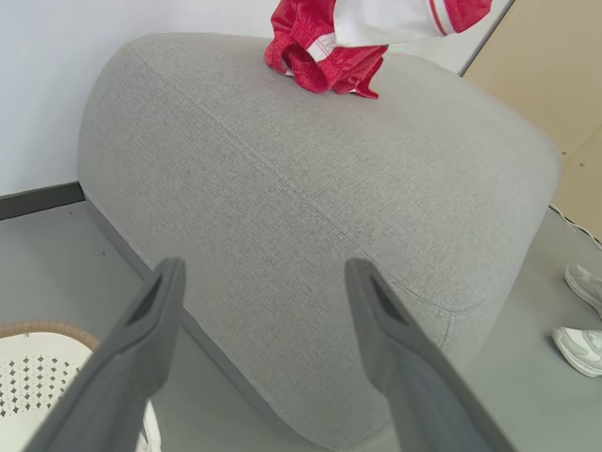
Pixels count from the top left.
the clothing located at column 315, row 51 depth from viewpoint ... 0.452 m
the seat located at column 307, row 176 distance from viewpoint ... 0.395 m
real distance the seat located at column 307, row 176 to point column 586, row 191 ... 1.579 m
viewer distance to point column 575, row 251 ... 1.556 m
